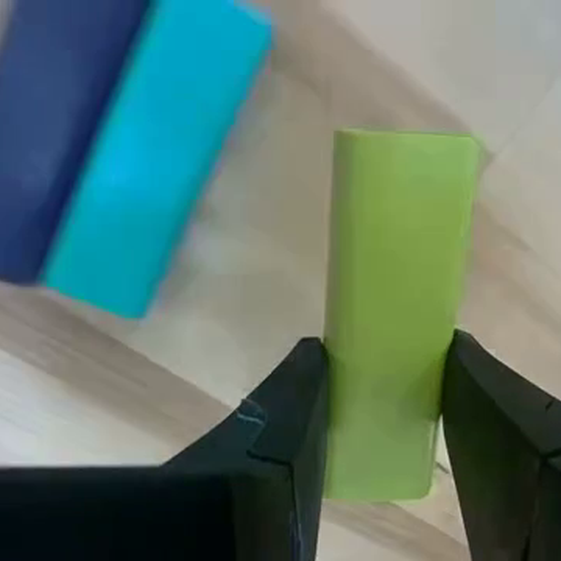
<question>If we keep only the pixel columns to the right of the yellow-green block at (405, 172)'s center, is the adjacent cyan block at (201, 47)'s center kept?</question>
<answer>no</answer>
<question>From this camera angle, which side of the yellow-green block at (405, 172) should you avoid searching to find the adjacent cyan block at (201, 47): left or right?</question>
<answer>right</answer>
